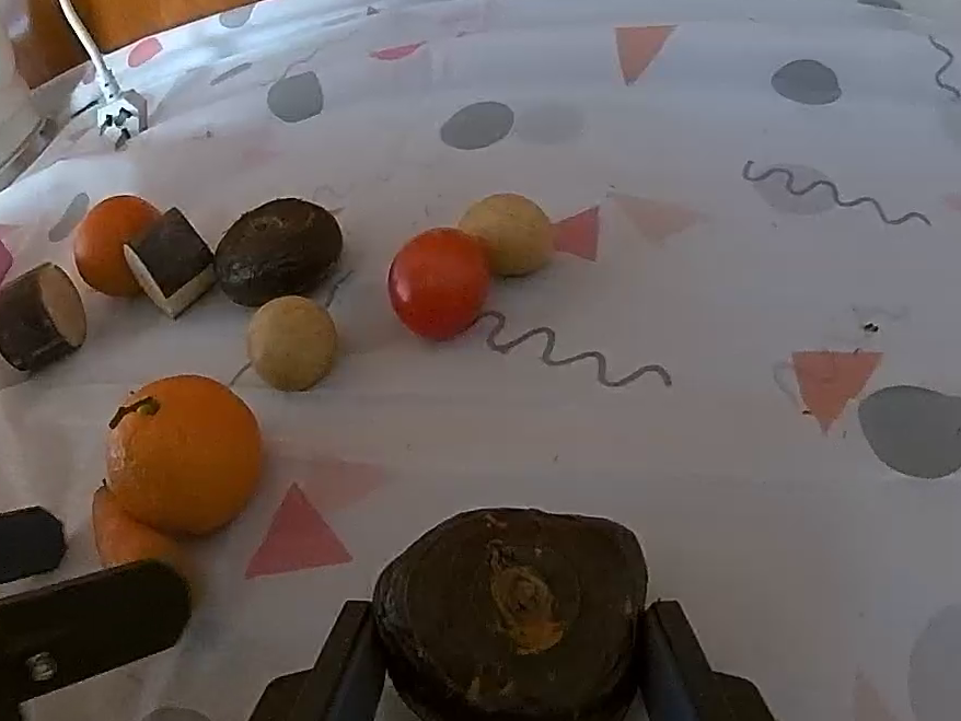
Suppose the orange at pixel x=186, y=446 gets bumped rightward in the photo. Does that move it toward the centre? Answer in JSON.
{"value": "yes"}
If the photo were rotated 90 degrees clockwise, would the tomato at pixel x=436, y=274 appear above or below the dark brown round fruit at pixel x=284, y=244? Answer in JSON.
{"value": "below"}
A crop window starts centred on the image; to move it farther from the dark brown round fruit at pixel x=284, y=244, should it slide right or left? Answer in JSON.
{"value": "right"}
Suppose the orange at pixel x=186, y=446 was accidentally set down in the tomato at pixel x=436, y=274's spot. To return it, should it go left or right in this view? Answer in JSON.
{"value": "left"}
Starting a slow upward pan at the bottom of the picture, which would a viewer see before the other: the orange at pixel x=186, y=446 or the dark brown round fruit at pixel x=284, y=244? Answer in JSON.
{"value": "the orange"}
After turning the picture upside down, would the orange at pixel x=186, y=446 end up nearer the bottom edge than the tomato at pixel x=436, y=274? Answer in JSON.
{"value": "no"}
